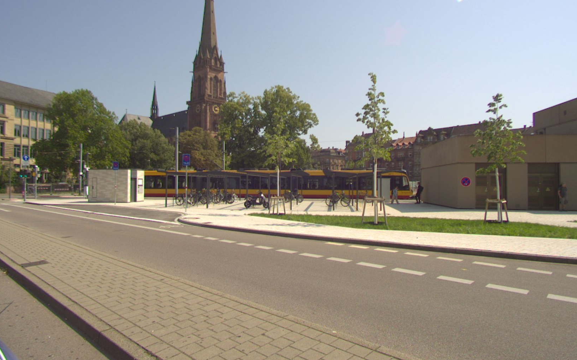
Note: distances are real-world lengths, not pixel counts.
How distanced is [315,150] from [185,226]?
5775cm

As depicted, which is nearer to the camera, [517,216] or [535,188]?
[517,216]

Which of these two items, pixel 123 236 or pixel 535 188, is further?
pixel 535 188

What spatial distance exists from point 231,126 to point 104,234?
60.5 metres

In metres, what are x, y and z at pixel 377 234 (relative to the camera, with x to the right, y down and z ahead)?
(2.68, 1.61, 10.84)

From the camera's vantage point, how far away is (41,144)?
69.3m

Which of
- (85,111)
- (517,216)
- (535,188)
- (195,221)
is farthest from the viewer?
(85,111)

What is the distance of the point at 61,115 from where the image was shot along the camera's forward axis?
70.7 m

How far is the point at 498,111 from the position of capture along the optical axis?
15710 mm

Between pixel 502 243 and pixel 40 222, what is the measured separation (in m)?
17.1

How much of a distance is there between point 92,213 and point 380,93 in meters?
18.2

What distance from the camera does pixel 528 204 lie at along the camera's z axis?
22.0m

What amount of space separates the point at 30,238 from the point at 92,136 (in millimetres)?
69217

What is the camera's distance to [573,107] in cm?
2554

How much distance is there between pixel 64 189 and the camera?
71.6 meters

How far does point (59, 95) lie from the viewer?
7147cm

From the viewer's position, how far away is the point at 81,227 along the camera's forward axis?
1308cm

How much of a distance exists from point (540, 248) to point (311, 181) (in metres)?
31.2

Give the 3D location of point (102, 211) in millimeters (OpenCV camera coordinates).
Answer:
(-12075, 2020, 22646)

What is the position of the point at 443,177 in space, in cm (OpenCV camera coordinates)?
(1099, -19, 2546)

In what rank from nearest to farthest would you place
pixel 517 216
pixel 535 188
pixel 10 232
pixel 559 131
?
pixel 10 232 → pixel 517 216 → pixel 535 188 → pixel 559 131

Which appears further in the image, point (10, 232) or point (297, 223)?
point (297, 223)

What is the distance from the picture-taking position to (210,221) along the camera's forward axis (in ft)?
49.5
